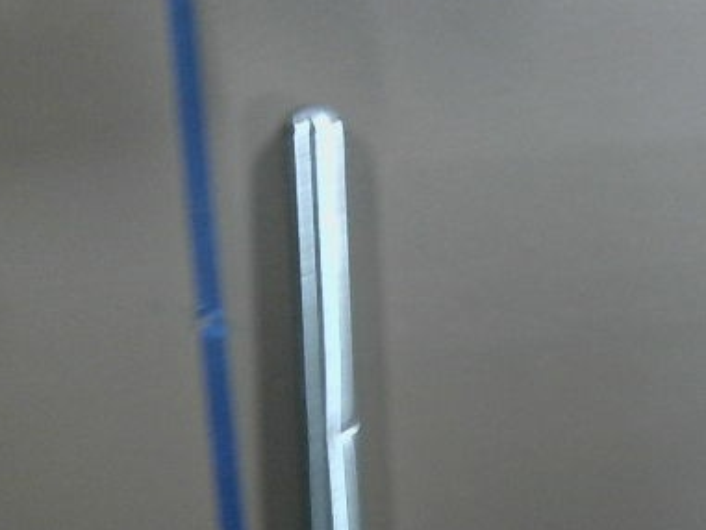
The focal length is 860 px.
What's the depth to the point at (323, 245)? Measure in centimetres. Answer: 32.2 centimetres
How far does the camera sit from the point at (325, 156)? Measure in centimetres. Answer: 32.1 centimetres
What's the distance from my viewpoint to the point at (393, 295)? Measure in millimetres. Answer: 336 millimetres
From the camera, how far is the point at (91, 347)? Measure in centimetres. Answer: 33.0 centimetres
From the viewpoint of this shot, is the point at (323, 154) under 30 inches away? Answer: Yes
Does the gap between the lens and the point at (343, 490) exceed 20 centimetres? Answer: Yes
